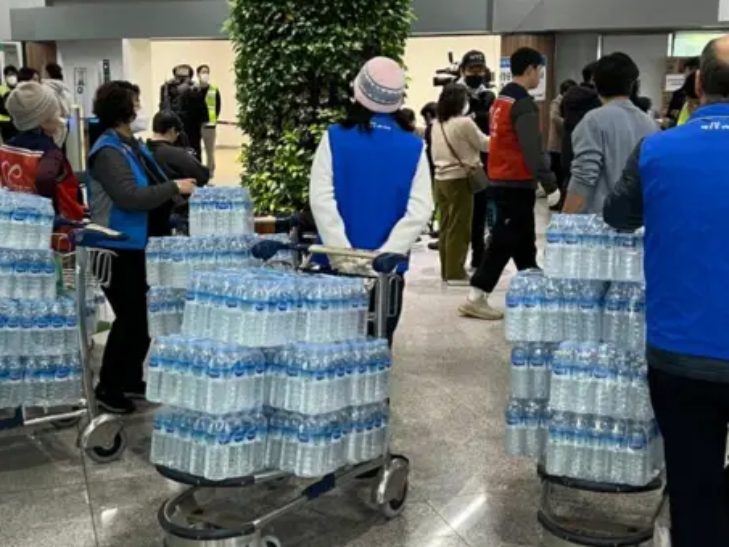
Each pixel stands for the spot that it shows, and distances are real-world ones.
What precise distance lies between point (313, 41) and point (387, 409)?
2.65 metres

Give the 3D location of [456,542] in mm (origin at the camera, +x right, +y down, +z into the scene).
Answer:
(320, 941, 3503)

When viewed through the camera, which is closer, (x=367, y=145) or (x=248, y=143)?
(x=367, y=145)

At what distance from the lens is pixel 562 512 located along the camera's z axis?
3.74 metres

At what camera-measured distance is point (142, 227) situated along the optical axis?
4.74m

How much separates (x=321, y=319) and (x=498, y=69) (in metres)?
12.9

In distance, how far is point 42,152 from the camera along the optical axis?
471 centimetres

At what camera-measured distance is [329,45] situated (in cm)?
544

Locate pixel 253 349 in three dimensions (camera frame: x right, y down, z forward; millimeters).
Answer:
(-340, 234, 3084)

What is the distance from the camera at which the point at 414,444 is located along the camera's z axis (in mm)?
4483

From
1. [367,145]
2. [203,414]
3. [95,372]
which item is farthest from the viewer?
[95,372]

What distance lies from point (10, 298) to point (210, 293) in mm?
1280

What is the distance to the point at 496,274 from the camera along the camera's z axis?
6844mm

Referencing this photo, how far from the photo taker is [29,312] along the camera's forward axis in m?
4.02

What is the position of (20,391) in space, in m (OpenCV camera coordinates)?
(-1.39, 0.48, 4.07)

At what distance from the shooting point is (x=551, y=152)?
12331 millimetres

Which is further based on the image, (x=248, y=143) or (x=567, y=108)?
(x=567, y=108)

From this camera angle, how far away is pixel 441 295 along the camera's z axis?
7710mm

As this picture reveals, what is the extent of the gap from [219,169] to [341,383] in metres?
14.7

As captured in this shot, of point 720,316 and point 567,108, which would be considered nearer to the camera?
point 720,316

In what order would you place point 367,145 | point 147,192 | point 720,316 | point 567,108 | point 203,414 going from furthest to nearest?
point 567,108, point 147,192, point 367,145, point 203,414, point 720,316

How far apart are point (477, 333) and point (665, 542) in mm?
3636

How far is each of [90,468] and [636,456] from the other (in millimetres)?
2296
